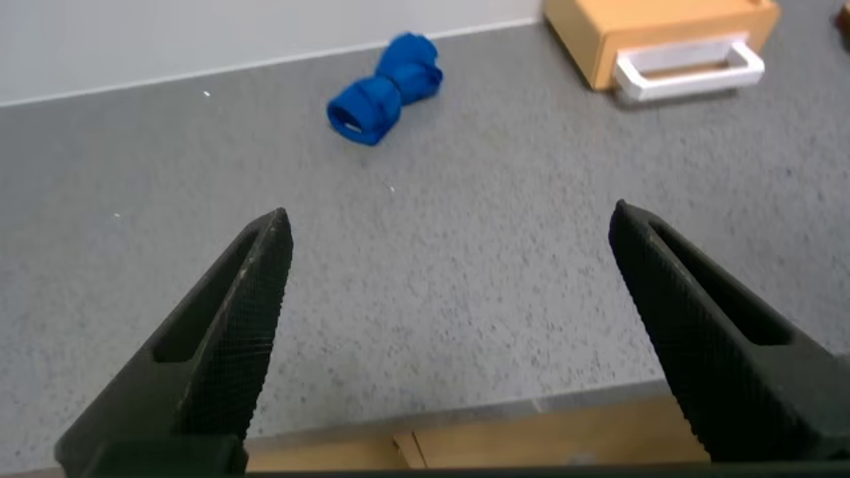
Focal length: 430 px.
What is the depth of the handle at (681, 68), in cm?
46.0
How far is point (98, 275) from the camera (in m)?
0.43
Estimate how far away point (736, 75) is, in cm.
46.5
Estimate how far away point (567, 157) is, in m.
0.47
